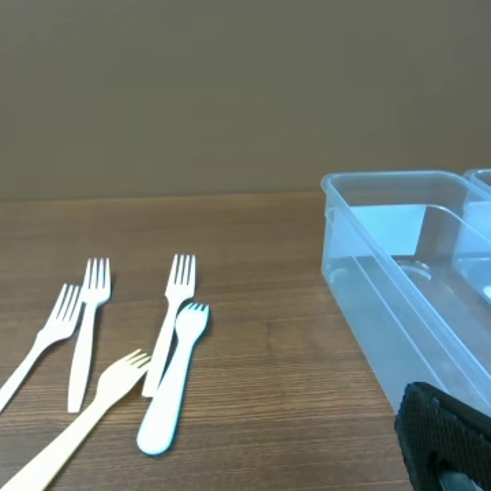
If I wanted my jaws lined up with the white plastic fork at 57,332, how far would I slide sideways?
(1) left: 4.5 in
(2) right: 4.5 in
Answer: 1
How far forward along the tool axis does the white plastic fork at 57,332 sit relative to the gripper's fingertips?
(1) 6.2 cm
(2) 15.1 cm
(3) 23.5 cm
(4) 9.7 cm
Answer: 3
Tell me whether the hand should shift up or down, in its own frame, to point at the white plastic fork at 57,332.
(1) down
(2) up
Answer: 1
